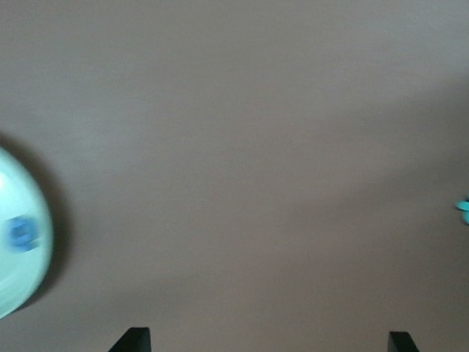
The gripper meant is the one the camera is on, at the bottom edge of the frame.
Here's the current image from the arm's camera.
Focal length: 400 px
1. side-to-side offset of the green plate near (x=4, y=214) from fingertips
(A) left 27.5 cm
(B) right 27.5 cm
A
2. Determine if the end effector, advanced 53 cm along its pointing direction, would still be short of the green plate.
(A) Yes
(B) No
B
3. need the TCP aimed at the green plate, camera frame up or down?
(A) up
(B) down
A
